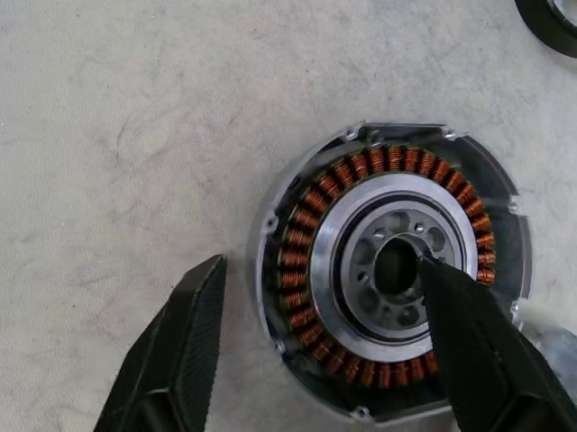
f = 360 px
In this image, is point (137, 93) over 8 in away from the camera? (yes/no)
no
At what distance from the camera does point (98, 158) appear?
about 4.1 in
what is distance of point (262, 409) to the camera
about 4.3 in
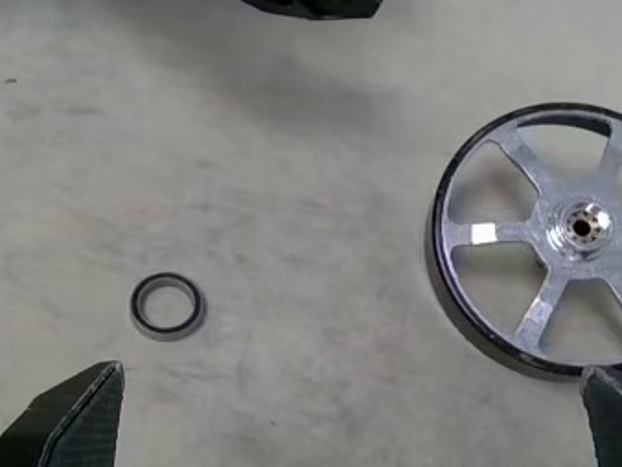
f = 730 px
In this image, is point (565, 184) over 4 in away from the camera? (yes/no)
yes
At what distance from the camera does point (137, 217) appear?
about 8.9 in
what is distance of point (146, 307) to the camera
about 8.3 in
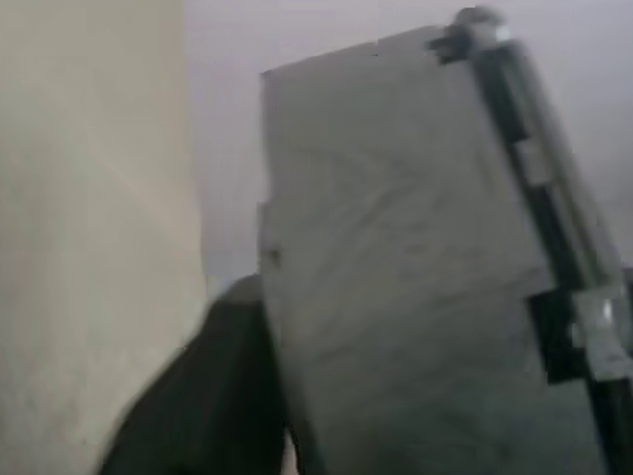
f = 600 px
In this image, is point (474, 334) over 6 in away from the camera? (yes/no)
no
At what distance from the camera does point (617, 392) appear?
about 2.5 in
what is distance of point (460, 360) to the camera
about 2.7 in
